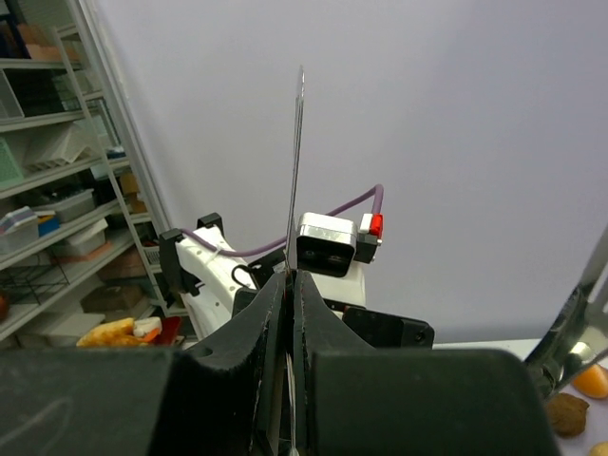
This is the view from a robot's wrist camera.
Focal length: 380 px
the surface at (396, 77) camera range	635 millimetres
camera-to-surface at (501, 146) distance	646 millimetres
the surface at (286, 63) depth value	665 millimetres
spatial distance the surface at (63, 50) to the surface at (27, 164)	684 millimetres
camera range to the surface at (494, 95)	615 millimetres
sensor-to-surface at (190, 63) distance	704 millimetres
